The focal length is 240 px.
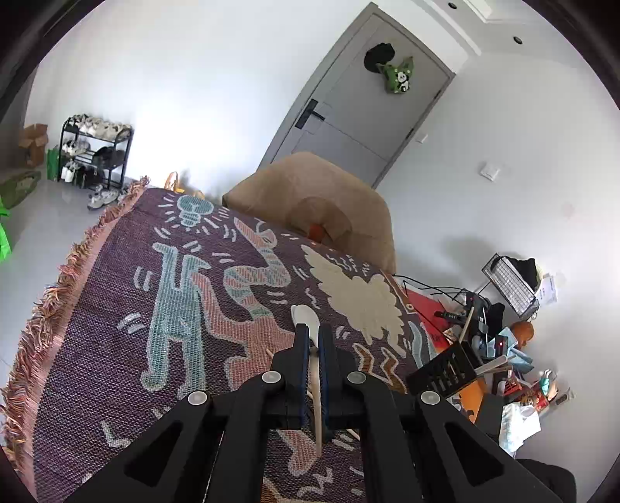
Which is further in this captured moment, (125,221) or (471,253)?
(471,253)

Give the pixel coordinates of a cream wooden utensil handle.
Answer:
(319, 402)

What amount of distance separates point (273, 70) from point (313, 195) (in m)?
1.155

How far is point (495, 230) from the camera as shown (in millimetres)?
851

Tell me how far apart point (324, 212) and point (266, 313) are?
481mm

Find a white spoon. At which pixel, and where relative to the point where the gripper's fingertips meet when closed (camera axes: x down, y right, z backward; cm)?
[304,315], offset (3.4, -1.0, -21.6)

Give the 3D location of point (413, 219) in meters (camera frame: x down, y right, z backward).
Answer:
(-0.305, 0.629, -1.358)

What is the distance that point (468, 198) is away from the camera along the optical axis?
102.3 centimetres

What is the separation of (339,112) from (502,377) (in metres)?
1.697

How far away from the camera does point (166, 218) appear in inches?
14.08

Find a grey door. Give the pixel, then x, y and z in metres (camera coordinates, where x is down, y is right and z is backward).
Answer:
(349, 116), at (-1.068, 0.263, -1.408)

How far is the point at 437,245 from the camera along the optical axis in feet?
3.773

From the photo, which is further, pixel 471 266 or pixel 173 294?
pixel 471 266

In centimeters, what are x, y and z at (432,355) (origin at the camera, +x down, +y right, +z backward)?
(20.0, 28.0, -47.7)

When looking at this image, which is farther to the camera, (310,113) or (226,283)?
(310,113)

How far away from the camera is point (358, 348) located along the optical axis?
0.380 metres

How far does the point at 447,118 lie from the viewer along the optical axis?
1.231m

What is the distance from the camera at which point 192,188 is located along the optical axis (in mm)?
1567

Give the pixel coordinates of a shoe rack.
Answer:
(87, 156)

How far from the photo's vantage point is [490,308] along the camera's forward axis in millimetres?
659

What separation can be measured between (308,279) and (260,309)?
0.145 m
